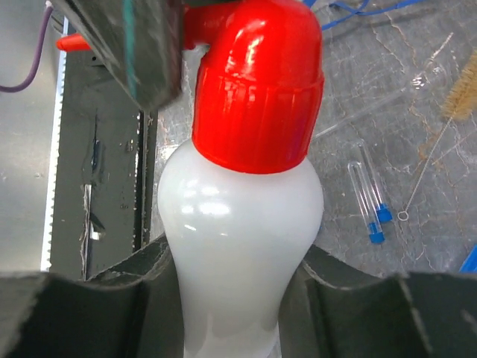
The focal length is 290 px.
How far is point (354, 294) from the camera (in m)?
0.03
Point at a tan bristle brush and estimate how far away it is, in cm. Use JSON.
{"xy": [460, 102], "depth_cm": 28.0}
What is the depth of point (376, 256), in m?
0.29
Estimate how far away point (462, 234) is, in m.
0.28
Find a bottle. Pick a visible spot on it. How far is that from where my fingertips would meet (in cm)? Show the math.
Where the fingertips would meet: at (233, 220), depth: about 14.9 cm
Bottle: at (241, 194), depth: about 7.7 cm
Forward = object depth - fingertip depth = 7.7 - 14.9 = -7.2 cm
Right of the fingertips: about 0.3 cm
Down from the fingertips: about -1.7 cm
Straight-line distance = sqrt(forward^2 + right^2 + down^2) = sqrt((-7.2)^2 + 0.3^2 + (-1.7)^2) = 7.4 cm
